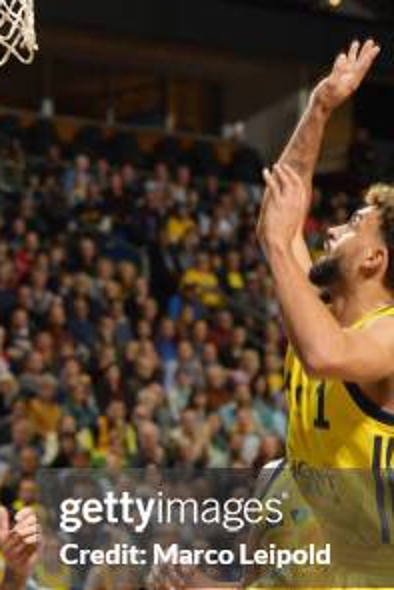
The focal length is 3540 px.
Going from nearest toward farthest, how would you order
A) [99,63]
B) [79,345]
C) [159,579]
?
1. [159,579]
2. [79,345]
3. [99,63]

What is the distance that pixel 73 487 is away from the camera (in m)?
12.7

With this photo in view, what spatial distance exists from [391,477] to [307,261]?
79 centimetres

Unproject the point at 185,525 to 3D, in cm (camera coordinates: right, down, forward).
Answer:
(-3, 63, 964)

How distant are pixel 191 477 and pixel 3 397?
6425mm

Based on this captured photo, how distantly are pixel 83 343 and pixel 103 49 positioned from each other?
13871 mm

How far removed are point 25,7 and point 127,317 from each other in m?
14.4

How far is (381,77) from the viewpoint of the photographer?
131 ft

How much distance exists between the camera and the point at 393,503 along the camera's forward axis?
8.46 meters

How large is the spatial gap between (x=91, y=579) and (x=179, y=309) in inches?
435

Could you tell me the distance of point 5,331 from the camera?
987 inches

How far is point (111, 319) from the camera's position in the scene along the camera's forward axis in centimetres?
2591

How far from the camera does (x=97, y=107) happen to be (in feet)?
130

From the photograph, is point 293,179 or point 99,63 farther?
point 99,63

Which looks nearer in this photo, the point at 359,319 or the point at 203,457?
the point at 359,319

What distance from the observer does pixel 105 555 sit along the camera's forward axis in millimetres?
9980

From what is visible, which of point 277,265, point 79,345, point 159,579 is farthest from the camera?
point 79,345

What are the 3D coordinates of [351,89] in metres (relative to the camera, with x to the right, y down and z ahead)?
(0.36, -0.48, 8.33)

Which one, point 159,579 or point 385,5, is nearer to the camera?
point 159,579

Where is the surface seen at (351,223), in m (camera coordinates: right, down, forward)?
(0.38, -0.18, 8.82)

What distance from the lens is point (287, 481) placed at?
869cm

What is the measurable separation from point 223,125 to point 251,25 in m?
3.58

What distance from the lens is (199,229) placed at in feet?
102
